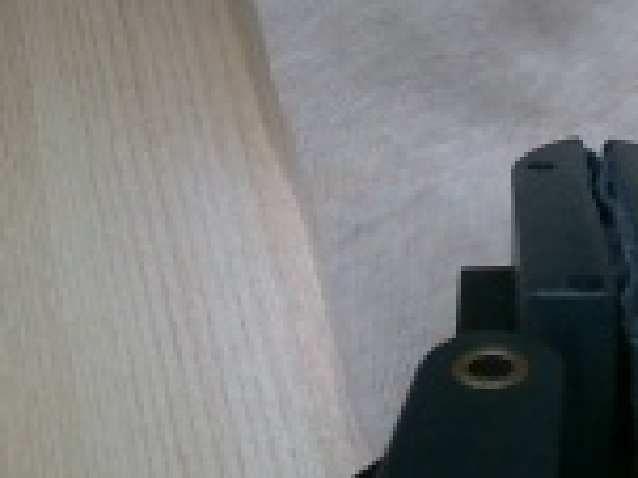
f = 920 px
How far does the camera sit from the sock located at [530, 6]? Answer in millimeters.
~146 mm
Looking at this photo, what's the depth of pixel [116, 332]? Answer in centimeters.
~15.8 cm
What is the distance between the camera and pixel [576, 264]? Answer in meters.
~0.063 m
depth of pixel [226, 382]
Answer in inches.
~5.9 in
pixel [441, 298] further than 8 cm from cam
Yes
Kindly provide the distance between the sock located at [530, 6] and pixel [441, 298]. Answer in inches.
~2.0 in
